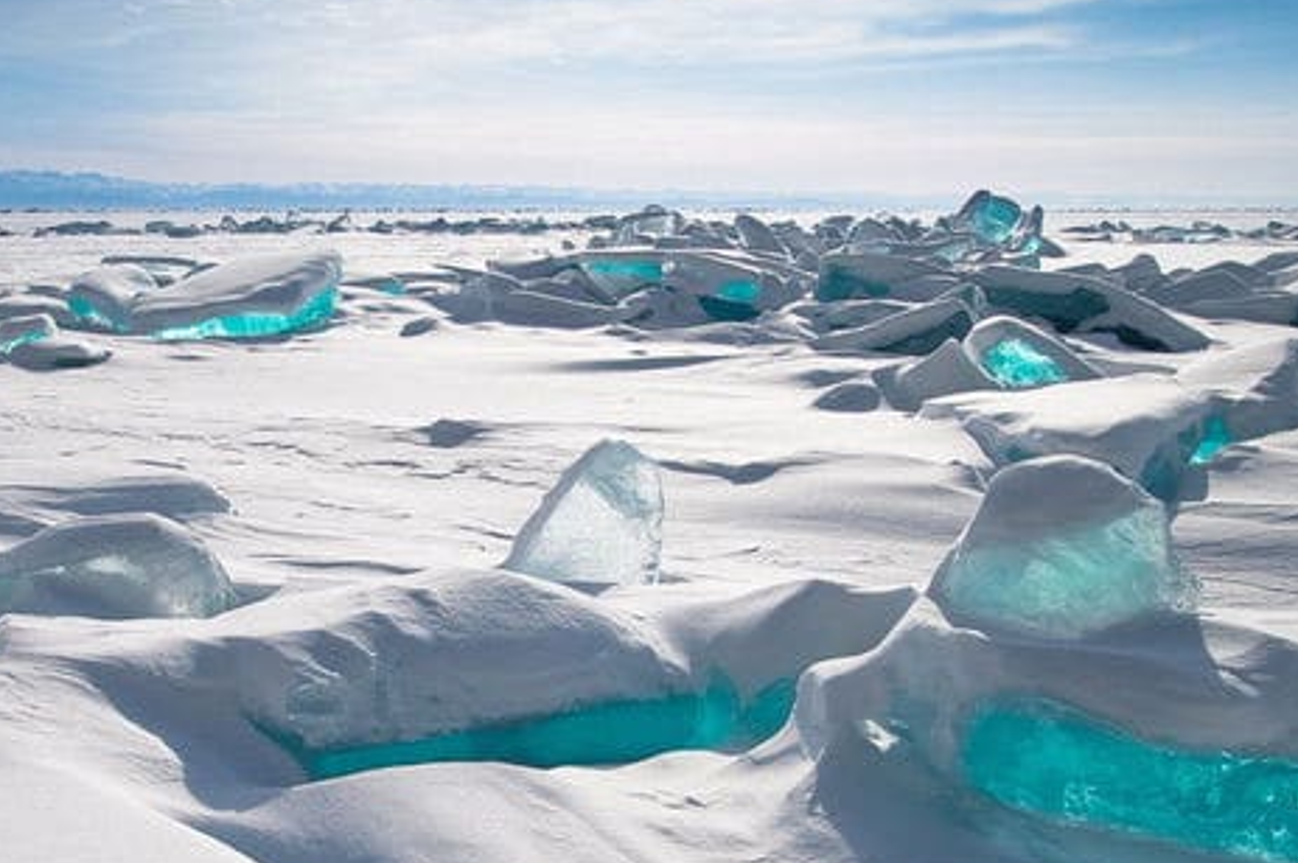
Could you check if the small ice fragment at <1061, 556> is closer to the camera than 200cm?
no
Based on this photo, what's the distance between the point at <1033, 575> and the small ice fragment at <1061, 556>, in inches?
approximately 2.3in
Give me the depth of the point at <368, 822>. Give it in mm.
approximately 2423mm
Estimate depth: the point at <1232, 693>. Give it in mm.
approximately 2583mm
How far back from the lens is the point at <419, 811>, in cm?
approximately 244.8cm
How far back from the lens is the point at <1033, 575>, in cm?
approximately 288.4cm
